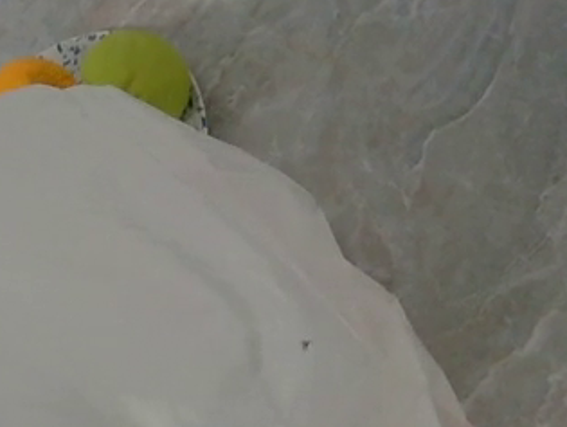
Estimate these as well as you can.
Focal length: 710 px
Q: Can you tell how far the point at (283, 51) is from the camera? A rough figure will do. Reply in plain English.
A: 18 inches from the camera.
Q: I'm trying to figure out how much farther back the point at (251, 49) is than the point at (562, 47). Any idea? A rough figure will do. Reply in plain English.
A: The point at (251, 49) is 4 inches farther back.
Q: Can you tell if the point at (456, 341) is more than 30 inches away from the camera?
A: no
